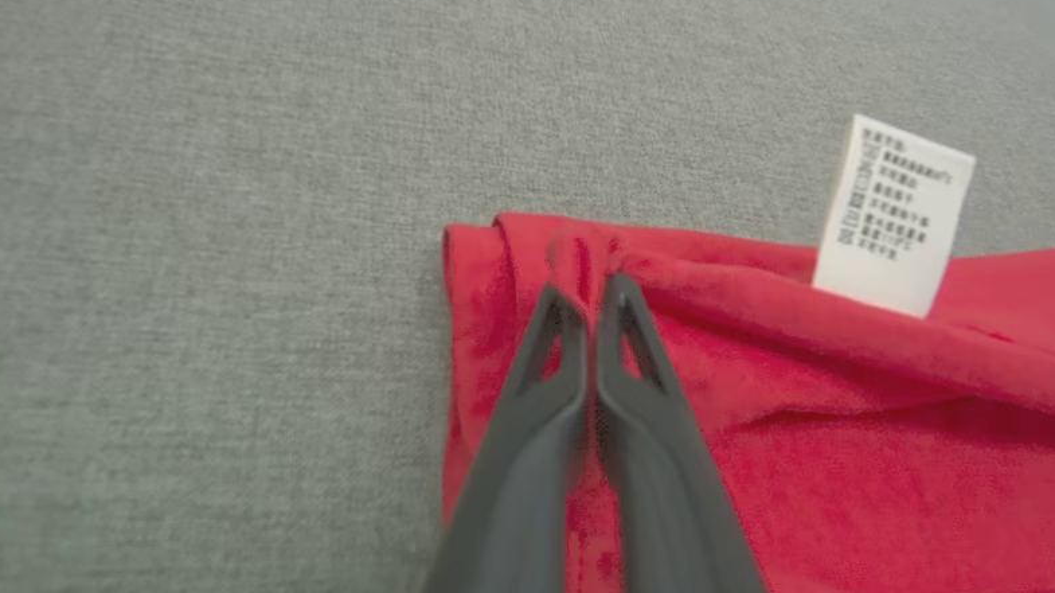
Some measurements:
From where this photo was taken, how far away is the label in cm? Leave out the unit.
12.0
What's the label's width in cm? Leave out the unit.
2.4
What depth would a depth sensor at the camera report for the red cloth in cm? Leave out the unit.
15.9
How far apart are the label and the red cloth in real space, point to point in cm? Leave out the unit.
8.9
